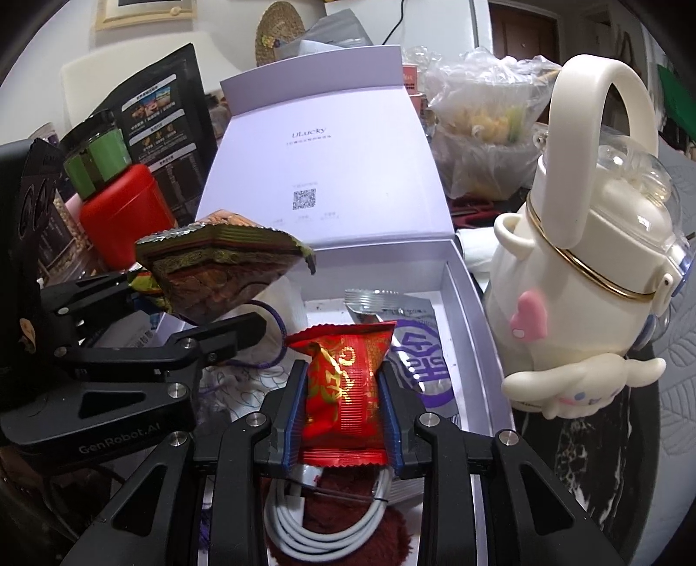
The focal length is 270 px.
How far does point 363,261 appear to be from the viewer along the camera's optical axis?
197 mm

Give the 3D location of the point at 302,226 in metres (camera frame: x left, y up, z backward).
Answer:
(0.030, 0.054, -0.196)

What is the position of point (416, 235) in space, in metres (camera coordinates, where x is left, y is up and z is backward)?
(-0.053, 0.044, -0.182)

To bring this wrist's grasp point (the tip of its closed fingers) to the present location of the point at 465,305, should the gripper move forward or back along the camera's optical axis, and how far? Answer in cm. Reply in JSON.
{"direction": "forward", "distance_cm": 3.2}

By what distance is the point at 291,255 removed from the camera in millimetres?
119

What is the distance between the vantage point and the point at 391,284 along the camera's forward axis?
0.698 feet

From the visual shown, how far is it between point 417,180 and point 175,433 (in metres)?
0.218

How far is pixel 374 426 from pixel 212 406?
0.092 metres

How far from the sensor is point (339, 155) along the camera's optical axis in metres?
0.213

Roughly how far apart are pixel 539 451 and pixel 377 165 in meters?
0.251

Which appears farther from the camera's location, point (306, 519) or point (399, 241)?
point (399, 241)

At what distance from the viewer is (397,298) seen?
16.9cm

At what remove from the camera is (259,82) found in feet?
0.776

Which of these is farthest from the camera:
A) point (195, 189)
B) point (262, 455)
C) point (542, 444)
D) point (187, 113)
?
point (195, 189)

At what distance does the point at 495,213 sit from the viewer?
0.274 meters

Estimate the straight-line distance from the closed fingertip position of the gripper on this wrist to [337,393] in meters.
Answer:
0.037

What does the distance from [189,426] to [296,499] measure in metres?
0.052

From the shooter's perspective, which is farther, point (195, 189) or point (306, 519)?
point (195, 189)

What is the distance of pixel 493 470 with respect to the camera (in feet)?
0.187

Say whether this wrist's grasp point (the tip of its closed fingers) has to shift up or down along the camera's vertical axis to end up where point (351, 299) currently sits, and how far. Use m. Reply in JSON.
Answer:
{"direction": "up", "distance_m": 0.035}

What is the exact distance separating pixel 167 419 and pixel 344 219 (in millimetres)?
169

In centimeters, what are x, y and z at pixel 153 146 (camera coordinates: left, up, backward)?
(23.3, 18.5, -23.0)

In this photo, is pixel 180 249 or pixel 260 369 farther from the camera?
pixel 260 369

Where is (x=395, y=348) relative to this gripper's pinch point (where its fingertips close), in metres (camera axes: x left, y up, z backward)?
(-0.027, 0.009, -0.009)

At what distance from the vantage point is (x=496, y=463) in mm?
57

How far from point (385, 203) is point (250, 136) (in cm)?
17.9

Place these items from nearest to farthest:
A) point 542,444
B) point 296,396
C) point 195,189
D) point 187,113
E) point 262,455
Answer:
point 262,455 < point 296,396 < point 542,444 < point 187,113 < point 195,189
